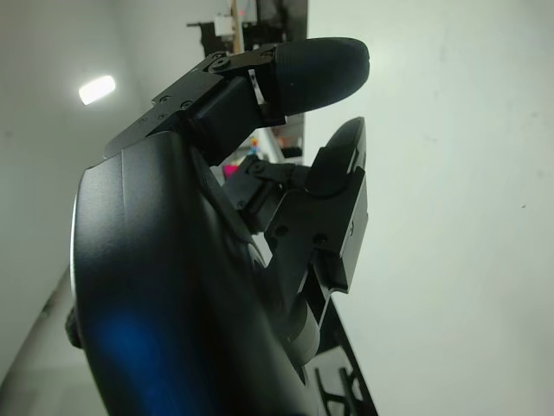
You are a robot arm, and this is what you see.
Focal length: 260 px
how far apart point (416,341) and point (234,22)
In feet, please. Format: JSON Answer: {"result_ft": 10.8}
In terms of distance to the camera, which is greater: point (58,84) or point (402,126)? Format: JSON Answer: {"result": "point (58,84)"}
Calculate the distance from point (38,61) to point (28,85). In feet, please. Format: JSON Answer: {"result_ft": 0.9}
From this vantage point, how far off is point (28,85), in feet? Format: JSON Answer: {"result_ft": 7.4}
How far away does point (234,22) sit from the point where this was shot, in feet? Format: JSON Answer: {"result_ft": 9.1}
